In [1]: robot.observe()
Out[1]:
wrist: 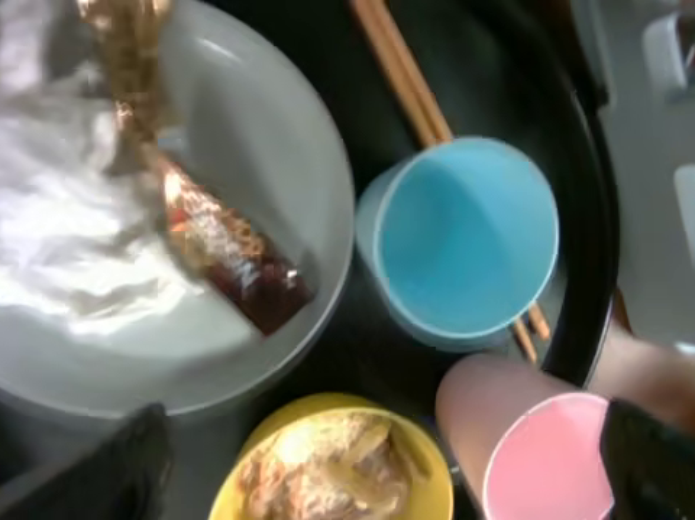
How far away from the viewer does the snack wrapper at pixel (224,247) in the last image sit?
22.1 cm
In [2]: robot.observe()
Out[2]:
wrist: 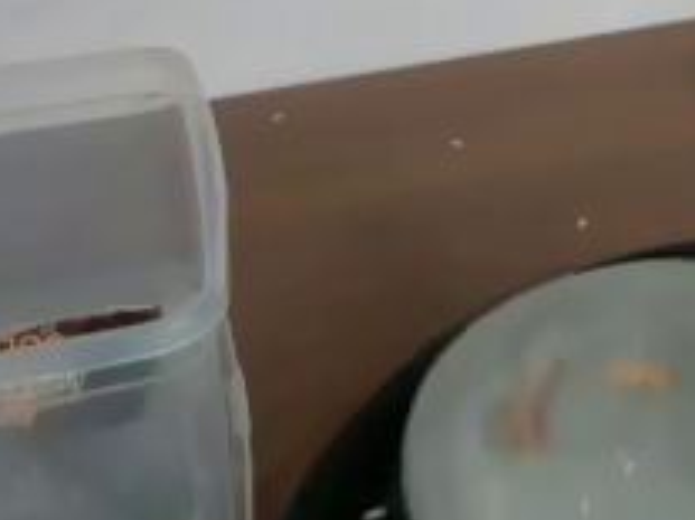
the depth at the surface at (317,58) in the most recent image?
63.3 cm
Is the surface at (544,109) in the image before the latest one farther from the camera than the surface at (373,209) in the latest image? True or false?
False
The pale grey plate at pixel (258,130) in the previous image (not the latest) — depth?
23.6 cm
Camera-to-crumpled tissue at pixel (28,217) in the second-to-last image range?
21.6 cm
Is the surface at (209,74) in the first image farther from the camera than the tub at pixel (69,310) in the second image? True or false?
False
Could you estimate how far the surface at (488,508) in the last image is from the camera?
30.0 cm
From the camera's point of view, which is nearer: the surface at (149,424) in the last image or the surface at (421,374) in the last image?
The surface at (149,424) in the last image
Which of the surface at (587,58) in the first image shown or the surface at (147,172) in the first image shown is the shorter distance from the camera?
The surface at (147,172) in the first image shown
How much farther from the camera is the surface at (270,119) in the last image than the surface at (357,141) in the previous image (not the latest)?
35.3 cm
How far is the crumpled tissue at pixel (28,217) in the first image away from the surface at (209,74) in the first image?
10.1 cm
